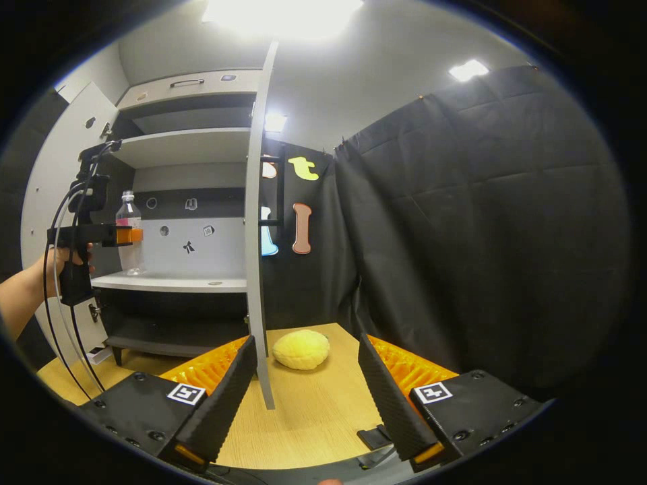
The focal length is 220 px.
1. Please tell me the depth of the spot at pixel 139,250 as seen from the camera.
Approx. 34.0 centimetres
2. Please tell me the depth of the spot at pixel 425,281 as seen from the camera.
Approx. 91.5 centimetres
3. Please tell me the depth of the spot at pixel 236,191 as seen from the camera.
Approx. 76.0 centimetres
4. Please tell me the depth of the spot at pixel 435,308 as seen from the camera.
Approx. 85.6 centimetres
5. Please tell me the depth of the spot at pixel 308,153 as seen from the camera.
Approx. 145.3 centimetres
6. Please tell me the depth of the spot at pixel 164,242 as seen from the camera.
Approx. 64.0 centimetres
